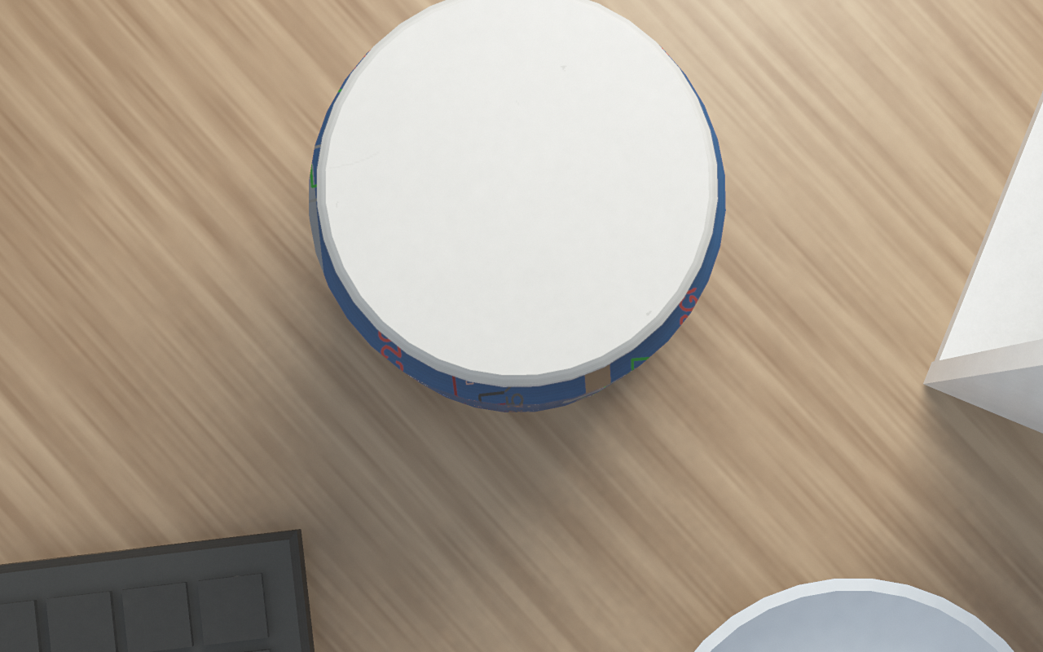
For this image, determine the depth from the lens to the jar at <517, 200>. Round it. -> 40cm
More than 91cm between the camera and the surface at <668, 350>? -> no
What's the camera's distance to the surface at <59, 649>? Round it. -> 49cm
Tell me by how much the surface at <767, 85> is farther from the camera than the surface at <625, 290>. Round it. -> 12cm
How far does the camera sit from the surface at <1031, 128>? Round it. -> 51cm
